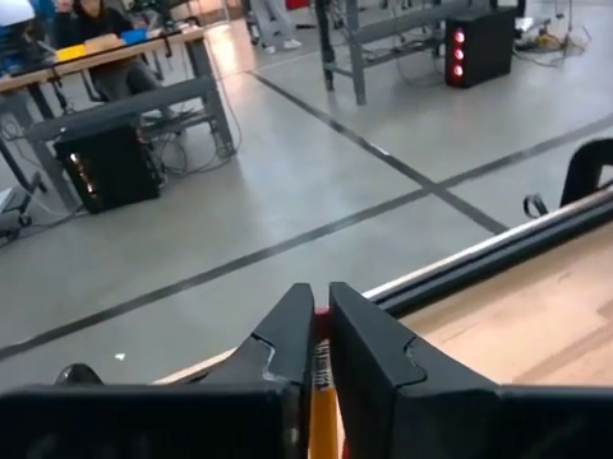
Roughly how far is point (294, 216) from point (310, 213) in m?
0.087

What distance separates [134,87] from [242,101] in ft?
4.498

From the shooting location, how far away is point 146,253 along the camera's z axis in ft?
6.797

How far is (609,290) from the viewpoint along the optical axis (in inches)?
13.76

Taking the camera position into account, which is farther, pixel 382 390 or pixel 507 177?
pixel 507 177

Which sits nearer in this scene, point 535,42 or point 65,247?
point 65,247

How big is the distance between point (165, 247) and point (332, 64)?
2314 mm

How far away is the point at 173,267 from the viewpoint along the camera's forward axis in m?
1.937

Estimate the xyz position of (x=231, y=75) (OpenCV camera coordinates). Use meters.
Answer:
(-0.858, -1.760, 4.702)

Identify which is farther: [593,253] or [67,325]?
[67,325]

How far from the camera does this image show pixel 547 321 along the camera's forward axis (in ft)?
1.092

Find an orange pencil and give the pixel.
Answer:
(321, 411)

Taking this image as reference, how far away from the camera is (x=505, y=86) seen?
10.194 feet

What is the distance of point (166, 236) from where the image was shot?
2172mm

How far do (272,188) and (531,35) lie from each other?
280.4 centimetres

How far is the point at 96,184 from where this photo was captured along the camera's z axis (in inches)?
95.24

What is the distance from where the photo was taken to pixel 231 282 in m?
1.783

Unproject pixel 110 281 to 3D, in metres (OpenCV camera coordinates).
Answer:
(-0.930, 0.245, 1.916)
